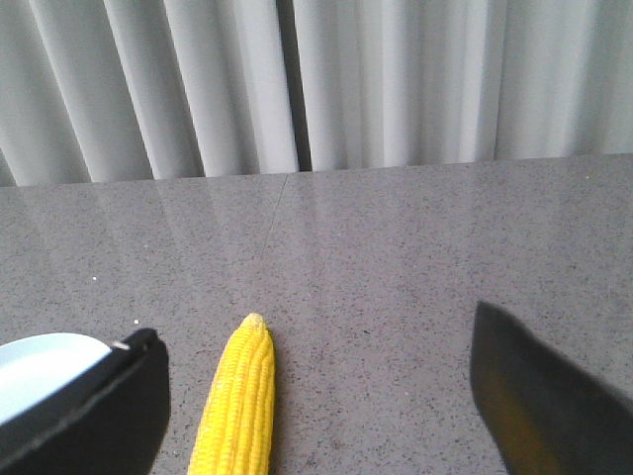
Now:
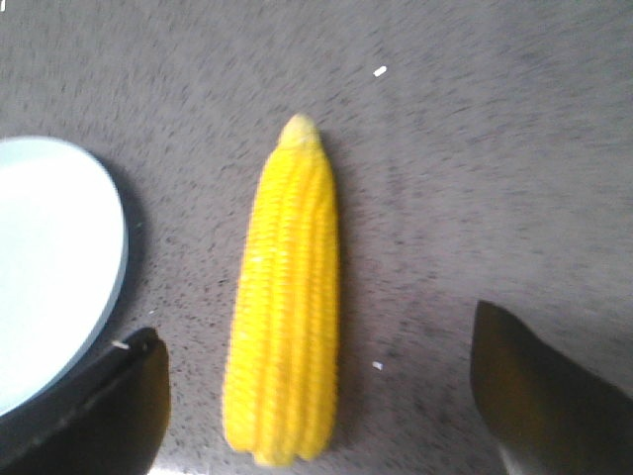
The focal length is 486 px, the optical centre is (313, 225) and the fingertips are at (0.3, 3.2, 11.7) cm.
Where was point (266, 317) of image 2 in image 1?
[224, 415]
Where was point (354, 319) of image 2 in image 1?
[284, 442]
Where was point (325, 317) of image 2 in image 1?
[263, 421]
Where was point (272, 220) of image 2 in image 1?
[232, 362]
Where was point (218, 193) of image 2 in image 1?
[191, 368]
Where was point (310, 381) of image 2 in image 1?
[250, 456]
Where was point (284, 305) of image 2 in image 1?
[236, 407]
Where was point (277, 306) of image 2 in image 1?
[232, 408]
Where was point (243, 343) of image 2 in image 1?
[206, 433]
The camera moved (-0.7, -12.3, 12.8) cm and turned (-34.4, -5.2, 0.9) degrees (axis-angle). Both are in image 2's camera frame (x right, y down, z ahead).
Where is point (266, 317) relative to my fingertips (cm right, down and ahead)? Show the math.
Match in image 1: (224, 415)
Lens distortion: small
Corrected for the turn = (224, 415) rotated by (34.4, 5.2, -0.9) degrees = (274, 113)
Disparity in y = 113 − 317 = -204 px
Pixels from centre = 113 − 225 = -112 px
Depth = (focal length × move down − pixels from centre × move ahead) / disparity = (486 × (-12.3) − (-112) × 12.8) / (-204) = (-5977.8 − (-1433.6)) / (-204) = -4544.2 / (-204) = 22.3 cm
Right of the camera = (x − centre x) × depth / focal length = (266 − 313) × 22.3 / 486 = -2.2 cm
Down from the camera = (y − centre y) × depth / focal length = (317 − 225) × 22.3 / 486 = 4.2 cm
From the fingertips = (right, down, depth) − fingertips = (-2.2, 4.2, 22.3) − (0.3, 3.2, 11.7) = (-2.5, 1.0, 10.6) cm
Between the fingers? no
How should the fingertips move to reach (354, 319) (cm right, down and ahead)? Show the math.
Match in image 1: (284, 442)
Lens distortion: small
Corrected for the turn = (284, 442) rotated by (34.4, 5.2, -0.9) degrees = (331, 136)
Disparity in y = 136 − 319 = -183 px
Pixels from centre = 136 − 225 = -89 px
Depth = (focal length × move down − pixels from centre × move ahead) / disparity = (486 × (-12.3) − (-89) × 12.8) / (-183) = (-5977.8 − (-1139.2)) / (-183) = -4838.6 / (-183) = 26.4 cm
Right of the camera = (x − centre x) × depth / focal length = (354 − 313) × 26.4 / 486 = 2.2 cm
Down from the camera = (y − centre y) × depth / focal length = (319 − 225) × 26.4 / 486 = 5.1 cm
From the fingertips = (right, down, depth) − fingertips = (2.2, 5.1, 26.4) − (0.3, 3.2, 11.7) = (1.9, 1.9, 14.7) cm
Between the fingers? no
